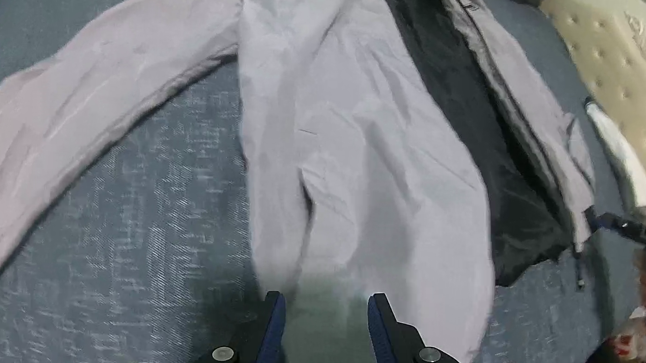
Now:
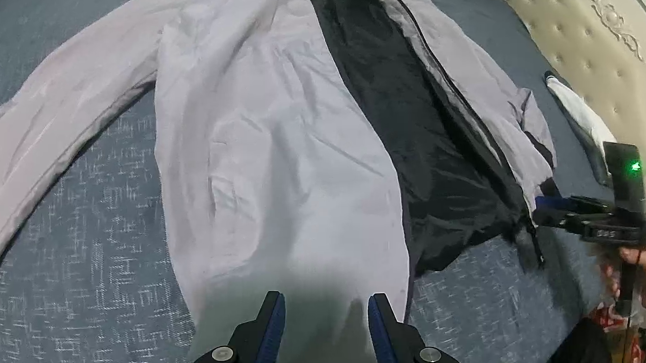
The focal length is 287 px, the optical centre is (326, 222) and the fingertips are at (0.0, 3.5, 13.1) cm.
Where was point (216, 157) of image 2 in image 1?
[306, 149]
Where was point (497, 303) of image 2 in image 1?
[540, 322]
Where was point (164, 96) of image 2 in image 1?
[253, 74]
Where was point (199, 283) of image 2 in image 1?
[285, 286]
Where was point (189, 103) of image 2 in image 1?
[282, 85]
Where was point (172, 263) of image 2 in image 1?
[253, 260]
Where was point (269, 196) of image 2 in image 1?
[365, 199]
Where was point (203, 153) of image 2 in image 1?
[293, 143]
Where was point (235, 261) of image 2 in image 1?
[328, 264]
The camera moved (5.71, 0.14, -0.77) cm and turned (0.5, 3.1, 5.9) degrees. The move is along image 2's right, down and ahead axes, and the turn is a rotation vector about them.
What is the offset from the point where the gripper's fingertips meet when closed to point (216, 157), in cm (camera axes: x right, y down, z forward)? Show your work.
In image 1: (306, 149)
Lens distortion: too large to triangulate
Depth by eye ≈ 21.3 cm
Right of the camera ≈ -8.8 cm
Down from the camera ≈ -5.2 cm
Offset = (right, down, depth) - fingertips = (-8.8, -5.2, 21.3) - (0.0, 3.5, 13.1) = (-8.8, -8.7, 8.2) cm
Would closing now pinch that exact spot? no
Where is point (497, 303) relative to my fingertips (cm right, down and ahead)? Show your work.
In image 1: (540, 322)
Lens distortion: too large to triangulate
Depth by eye ≈ 27.9 cm
Right of the camera ≈ 19.8 cm
Down from the camera ≈ 9.4 cm
Offset = (right, down, depth) - fingertips = (19.8, 9.4, 27.9) - (0.0, 3.5, 13.1) = (19.8, 5.9, 14.8) cm
Would closing now pinch that exact spot? no
